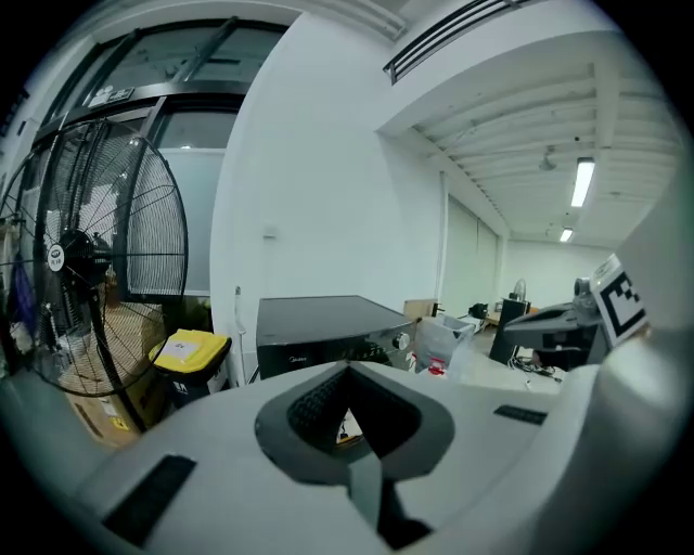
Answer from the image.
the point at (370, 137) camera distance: 123.4 centimeters
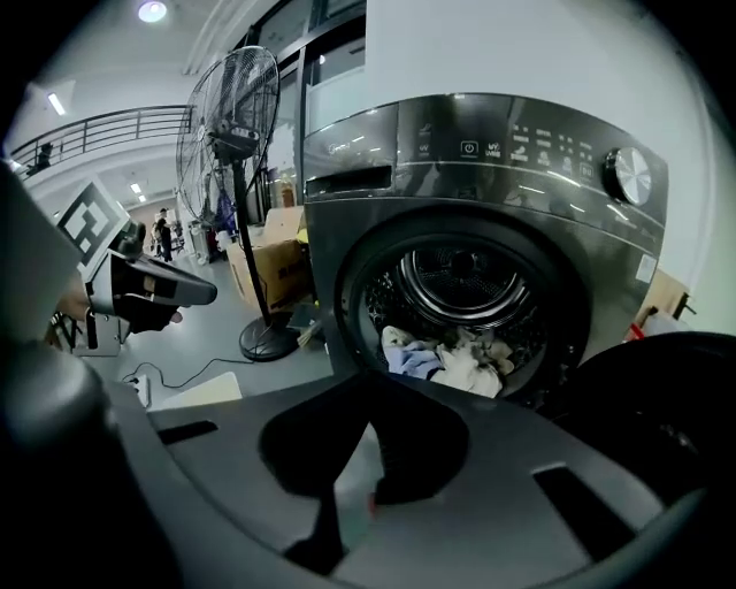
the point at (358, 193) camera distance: 23.4 centimeters
